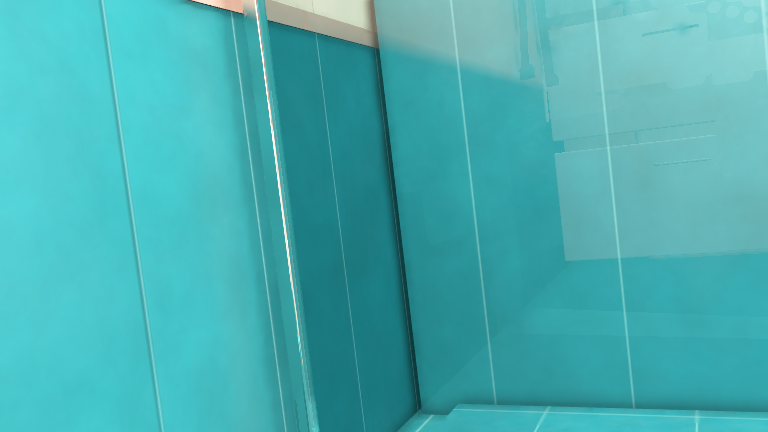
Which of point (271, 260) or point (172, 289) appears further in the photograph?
point (271, 260)

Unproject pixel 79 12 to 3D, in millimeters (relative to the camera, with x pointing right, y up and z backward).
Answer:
(-398, 266, -941)

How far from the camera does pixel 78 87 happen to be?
92.9 centimetres

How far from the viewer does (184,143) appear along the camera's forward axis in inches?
43.66

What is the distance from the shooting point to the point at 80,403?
35.08 inches

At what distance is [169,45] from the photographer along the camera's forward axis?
1.10 meters

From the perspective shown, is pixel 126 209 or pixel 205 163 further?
pixel 205 163

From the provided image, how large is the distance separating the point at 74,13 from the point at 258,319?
57.3cm

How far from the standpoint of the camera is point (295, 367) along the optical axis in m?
1.23

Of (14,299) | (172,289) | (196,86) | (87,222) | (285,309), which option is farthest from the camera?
(285,309)

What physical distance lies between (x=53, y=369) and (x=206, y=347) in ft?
0.93

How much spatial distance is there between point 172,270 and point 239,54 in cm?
41.9

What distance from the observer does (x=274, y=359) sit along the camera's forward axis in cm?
128.3

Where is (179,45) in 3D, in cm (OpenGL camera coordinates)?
(-31.8, 26.5, -111.7)

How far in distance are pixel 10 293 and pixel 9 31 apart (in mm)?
306

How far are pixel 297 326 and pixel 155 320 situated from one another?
0.27m

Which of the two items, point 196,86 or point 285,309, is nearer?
point 196,86

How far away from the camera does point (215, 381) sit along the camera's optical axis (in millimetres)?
1130

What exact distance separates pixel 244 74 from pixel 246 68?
0.047ft

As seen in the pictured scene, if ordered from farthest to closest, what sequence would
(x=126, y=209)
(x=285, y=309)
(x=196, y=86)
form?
1. (x=285, y=309)
2. (x=196, y=86)
3. (x=126, y=209)

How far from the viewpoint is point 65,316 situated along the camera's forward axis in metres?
0.88

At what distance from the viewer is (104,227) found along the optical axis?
3.115ft

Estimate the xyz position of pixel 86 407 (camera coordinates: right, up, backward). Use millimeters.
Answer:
(-372, -239, -899)
